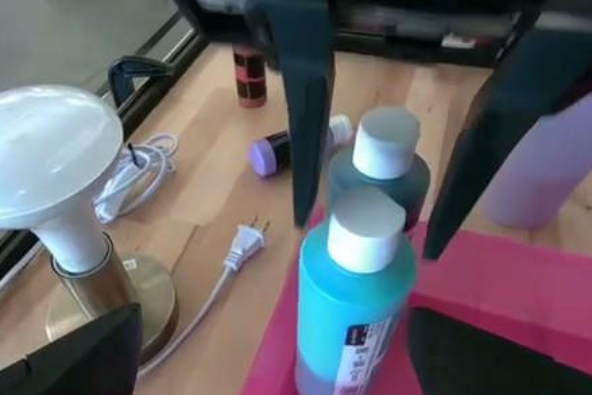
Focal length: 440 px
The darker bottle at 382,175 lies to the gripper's right.
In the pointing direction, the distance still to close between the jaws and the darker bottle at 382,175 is 10.5 cm.
